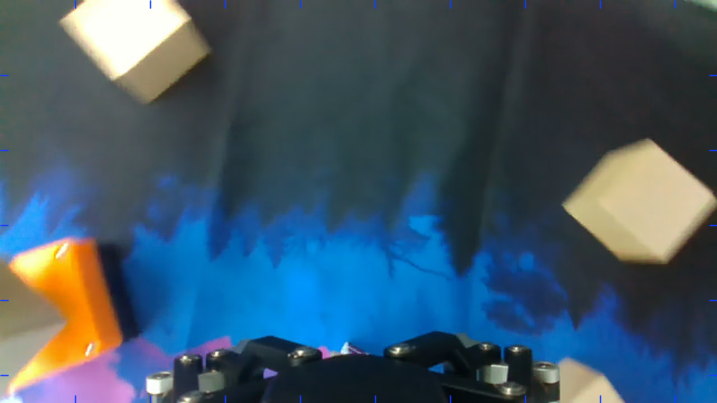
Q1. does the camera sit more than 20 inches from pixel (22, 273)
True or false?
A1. False.

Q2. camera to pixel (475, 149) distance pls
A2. Roughly 16.2 inches.

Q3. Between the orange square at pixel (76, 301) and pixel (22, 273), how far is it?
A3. Roughly 1.6 inches.

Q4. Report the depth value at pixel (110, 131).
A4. Roughly 16.0 inches.

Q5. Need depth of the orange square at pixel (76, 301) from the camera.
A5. Roughly 13.1 inches.

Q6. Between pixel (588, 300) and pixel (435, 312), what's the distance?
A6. Roughly 4.8 inches.

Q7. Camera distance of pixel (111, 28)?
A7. Roughly 14.0 inches.

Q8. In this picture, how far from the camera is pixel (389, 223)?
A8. Roughly 15.9 inches.

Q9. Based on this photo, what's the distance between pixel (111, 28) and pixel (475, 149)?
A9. Roughly 11.2 inches.

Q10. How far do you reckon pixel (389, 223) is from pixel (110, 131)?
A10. Roughly 9.3 inches.

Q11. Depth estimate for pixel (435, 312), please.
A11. Roughly 15.7 inches.

